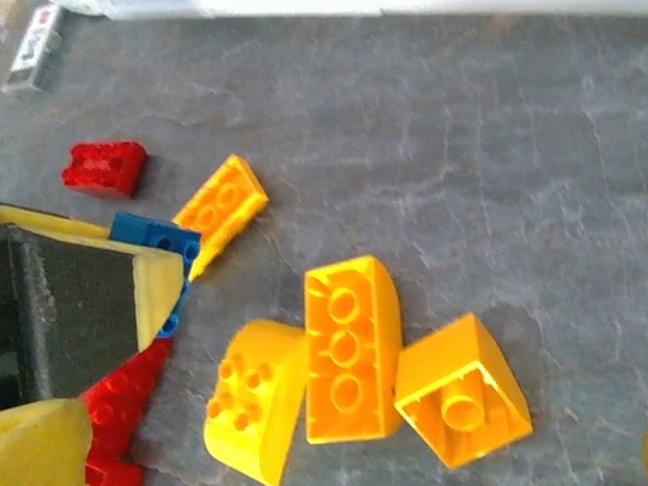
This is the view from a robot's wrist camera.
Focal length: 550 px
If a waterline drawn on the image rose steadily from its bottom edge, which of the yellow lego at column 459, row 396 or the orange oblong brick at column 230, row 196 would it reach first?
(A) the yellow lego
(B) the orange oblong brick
(A) the yellow lego
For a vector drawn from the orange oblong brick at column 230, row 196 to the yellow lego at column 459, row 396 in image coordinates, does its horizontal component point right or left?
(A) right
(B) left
(A) right
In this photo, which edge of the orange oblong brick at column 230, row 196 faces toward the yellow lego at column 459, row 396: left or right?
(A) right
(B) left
(A) right
